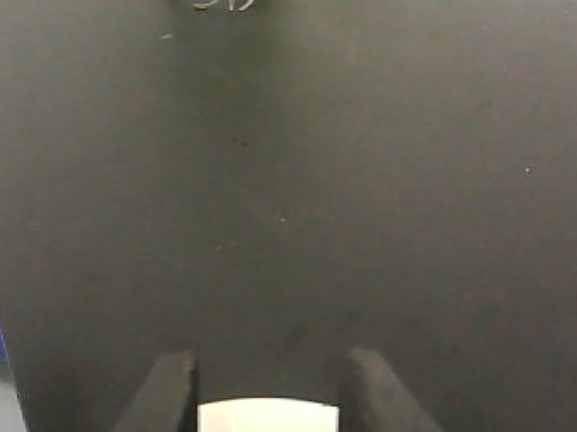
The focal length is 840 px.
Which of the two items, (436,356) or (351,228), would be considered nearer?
(436,356)

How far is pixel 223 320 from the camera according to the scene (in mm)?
502

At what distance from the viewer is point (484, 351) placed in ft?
1.56

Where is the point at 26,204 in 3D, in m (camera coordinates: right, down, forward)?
(-0.195, -0.008, 0.622)

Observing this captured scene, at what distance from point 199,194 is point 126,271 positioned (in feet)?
0.34

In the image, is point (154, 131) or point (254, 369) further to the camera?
point (154, 131)

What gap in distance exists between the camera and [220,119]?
74.3 centimetres

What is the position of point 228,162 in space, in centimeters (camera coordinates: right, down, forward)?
(-4.8, -4.3, 67.4)

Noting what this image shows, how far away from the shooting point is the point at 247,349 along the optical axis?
1.573 ft

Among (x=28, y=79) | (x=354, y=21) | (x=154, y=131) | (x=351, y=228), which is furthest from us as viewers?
(x=354, y=21)

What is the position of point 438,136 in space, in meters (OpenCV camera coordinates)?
(0.125, -0.066, 0.706)

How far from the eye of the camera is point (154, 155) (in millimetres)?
687

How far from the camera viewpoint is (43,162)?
2.229 ft

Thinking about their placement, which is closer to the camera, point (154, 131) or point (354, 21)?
point (154, 131)

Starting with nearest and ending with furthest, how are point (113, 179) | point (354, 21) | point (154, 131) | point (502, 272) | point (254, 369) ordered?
point (254, 369), point (502, 272), point (113, 179), point (154, 131), point (354, 21)

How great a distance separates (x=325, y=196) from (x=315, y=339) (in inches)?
6.51

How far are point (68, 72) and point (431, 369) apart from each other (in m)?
0.54

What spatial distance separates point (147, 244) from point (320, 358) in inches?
6.47

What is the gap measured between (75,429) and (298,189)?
269mm

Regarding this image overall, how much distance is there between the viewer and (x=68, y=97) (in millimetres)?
793

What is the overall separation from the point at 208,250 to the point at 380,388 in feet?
1.52

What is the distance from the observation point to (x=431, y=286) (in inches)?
20.83

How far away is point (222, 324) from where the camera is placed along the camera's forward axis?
49.9cm
